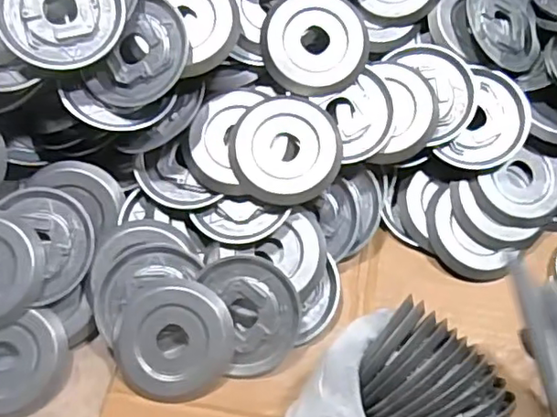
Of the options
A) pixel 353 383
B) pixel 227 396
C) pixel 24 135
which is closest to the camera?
pixel 353 383

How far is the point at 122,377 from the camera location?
0.452m

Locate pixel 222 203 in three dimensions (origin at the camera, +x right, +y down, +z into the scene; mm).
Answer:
(-42, -4, 465)

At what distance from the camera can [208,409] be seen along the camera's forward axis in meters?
0.442

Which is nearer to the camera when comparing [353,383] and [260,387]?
[353,383]

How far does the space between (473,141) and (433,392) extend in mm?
202

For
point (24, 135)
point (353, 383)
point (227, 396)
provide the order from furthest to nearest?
point (24, 135) → point (227, 396) → point (353, 383)

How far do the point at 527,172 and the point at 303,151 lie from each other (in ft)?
0.626

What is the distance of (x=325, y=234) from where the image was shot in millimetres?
476

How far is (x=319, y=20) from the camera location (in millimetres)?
468

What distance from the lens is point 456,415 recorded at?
374mm

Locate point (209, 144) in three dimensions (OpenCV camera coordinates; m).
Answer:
(-0.052, -0.049, 0.464)

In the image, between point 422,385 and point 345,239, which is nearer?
point 422,385

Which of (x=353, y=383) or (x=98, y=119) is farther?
(x=98, y=119)

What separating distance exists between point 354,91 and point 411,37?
0.082m

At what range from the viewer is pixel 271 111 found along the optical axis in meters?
0.463

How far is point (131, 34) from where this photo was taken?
0.444 meters

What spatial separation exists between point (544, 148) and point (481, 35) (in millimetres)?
107

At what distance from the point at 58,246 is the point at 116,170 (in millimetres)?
71

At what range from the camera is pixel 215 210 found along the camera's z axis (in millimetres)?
465

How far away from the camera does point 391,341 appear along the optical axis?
383 millimetres

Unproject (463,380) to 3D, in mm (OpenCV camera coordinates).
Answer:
(117, 108, 382)

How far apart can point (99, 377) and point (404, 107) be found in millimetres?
308
